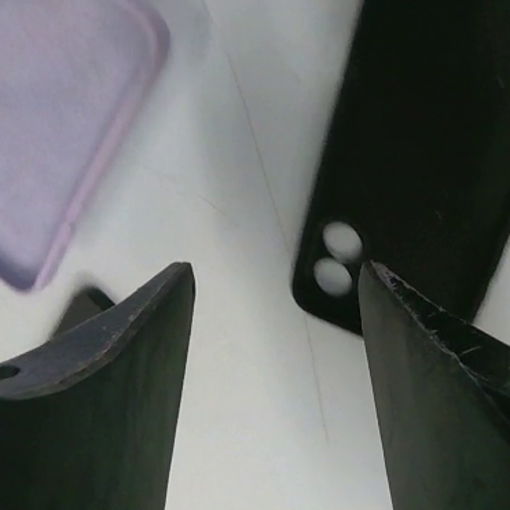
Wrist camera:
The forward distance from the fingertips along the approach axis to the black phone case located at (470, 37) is 8 centimetres.
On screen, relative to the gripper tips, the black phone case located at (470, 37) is higher.
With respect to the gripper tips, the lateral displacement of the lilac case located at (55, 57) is 8 centimetres left.
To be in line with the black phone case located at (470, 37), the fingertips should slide 7 centimetres right.
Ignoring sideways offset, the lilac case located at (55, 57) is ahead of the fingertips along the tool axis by 9 centimetres.
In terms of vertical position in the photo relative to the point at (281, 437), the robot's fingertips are further up.
